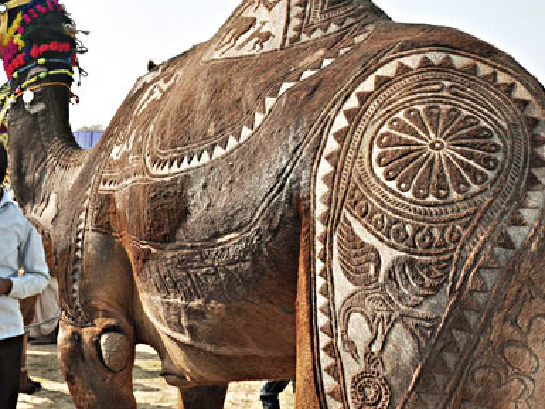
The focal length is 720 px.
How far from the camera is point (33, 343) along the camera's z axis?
904 centimetres

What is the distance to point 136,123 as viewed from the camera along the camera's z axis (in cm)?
315

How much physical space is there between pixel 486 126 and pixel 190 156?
3.51 feet

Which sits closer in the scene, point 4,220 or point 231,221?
point 231,221

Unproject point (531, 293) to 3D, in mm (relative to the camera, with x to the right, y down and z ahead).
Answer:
(641, 220, 1815)

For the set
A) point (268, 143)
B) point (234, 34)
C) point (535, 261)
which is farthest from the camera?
point (234, 34)

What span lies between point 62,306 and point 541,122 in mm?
2305

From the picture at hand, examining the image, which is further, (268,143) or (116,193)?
(116,193)

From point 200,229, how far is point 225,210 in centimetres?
15

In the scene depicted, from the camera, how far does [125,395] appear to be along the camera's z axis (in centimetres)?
330

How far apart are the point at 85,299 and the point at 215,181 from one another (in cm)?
112

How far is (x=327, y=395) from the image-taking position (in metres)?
1.97

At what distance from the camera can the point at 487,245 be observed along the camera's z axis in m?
1.84

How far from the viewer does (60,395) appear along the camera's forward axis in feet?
21.7

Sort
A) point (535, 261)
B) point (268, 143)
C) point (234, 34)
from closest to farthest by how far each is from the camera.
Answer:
point (535, 261) < point (268, 143) < point (234, 34)

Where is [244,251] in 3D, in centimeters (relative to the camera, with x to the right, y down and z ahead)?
(-9, 15, 228)

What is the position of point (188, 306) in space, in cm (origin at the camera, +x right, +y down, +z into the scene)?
(-30, 36, 258)

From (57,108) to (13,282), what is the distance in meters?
1.26

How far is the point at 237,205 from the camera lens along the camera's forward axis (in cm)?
230

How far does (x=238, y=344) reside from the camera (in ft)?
8.39

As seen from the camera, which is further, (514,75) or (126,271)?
(126,271)

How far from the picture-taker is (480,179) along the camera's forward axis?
1.89 metres

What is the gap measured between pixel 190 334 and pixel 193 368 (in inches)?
11.0
